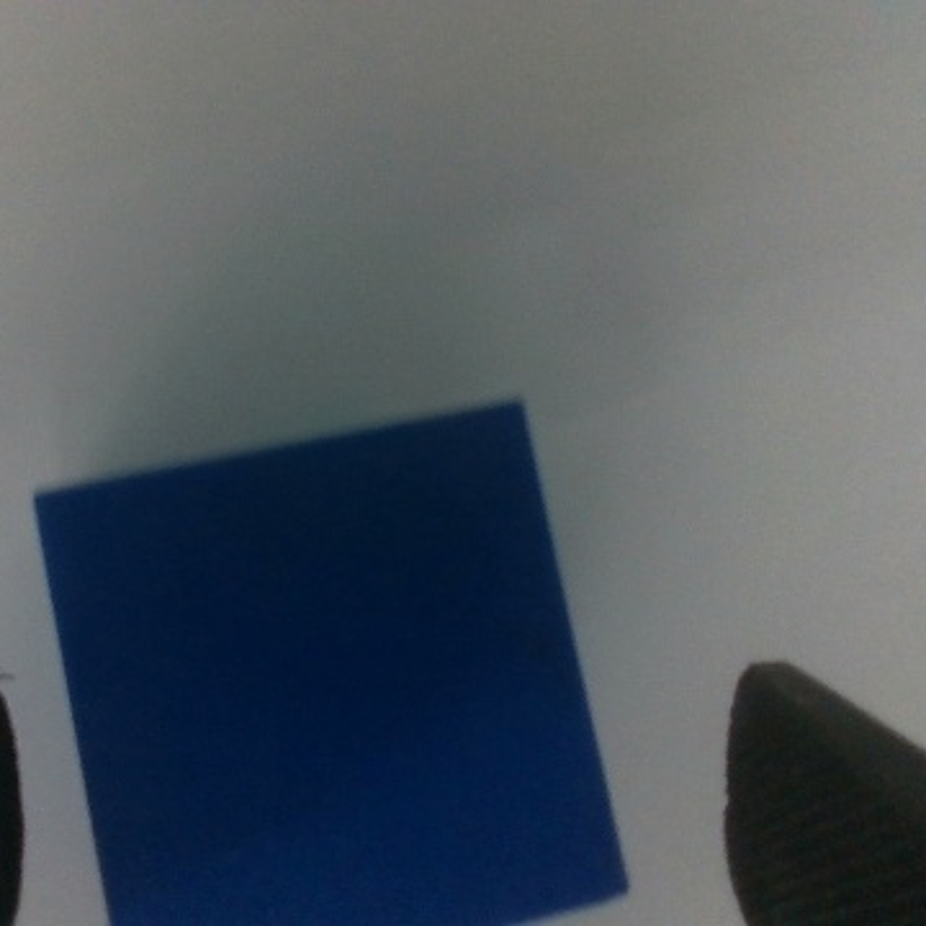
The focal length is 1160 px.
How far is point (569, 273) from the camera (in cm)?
17.3
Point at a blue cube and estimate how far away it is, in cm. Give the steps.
Pixel: (340, 760)
Edges: (82, 744), (574, 651)
Size in pixels = sqrt((574 - 82)^2 + (744 - 651)^2) = 501 px
Real size ≈ 6.1 cm
Distance from the camera = focal length * real size / size in pixels = 1160 * 6.1 / 501 = 14.1 cm
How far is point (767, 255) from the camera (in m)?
0.177
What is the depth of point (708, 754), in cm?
17.1
